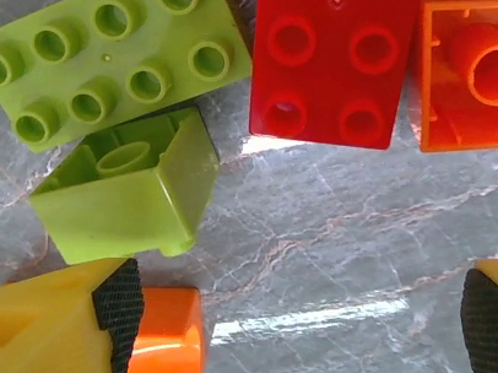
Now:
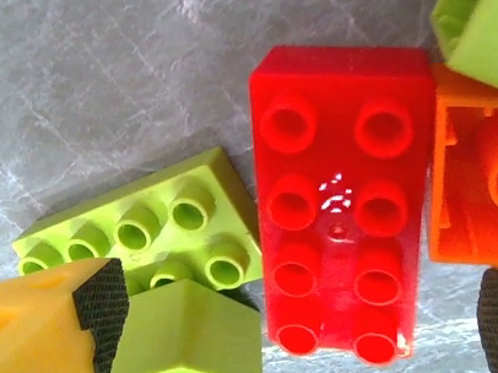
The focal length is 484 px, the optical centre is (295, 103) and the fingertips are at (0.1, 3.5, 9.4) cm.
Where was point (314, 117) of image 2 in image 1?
out of view
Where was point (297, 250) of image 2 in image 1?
[299, 11]
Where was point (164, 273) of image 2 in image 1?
[143, 65]
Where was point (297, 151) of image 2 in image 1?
out of view
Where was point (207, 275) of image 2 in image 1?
[190, 65]
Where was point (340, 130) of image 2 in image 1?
out of view
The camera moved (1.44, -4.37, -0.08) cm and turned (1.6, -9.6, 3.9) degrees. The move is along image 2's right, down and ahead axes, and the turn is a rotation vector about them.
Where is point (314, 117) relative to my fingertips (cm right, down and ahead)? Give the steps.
In image 1: out of view, so can't triangulate
Depth by eye ~ 8.3 cm
Right of the camera = (x - centre x) * depth / focal length = (314 - 295) * 8.3 / 484 = 0.3 cm
Down from the camera = (y - centre y) * depth / focal length = (117 - 103) * 8.3 / 484 = 0.2 cm
From the fingertips = (right, down, depth) - fingertips = (0.3, 0.2, 8.3) - (0.1, 3.5, 9.4) = (0.2, -3.3, -1.1) cm
Would the fingertips close on that exact spot? no
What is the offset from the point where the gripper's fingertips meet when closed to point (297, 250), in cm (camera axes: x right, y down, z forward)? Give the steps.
In image 1: (299, 11)
Lens distortion: small
With the camera's turn undone = (299, 11) rotated by (-1.6, 9.6, -3.9) degrees = (375, 21)
Parallax in y = 21 - 250 = -229 px
Pixels from centre = 21 - 103 = -82 px
Depth = (focal length * move down - pixels from centre * move ahead) / parallax = (484 * (-4.37) - (-82) * (-0.08)) / (-229) = (-2115.08 - 6.56) / (-229) = -2121.64 / (-229) = 9.3 cm
Right of the camera = (x - centre x) * depth / focal length = (297 - 295) * 9.3 / 484 = 0.0 cm
Down from the camera = (y - centre y) * depth / focal length = (250 - 103) * 9.3 / 484 = 2.8 cm
From the fingertips = (right, down, depth) - fingertips = (0.0, 2.8, 9.3) - (0.1, 3.5, 9.4) = (-0.1, -0.7, -0.1) cm
Would the fingertips close on that exact spot? yes
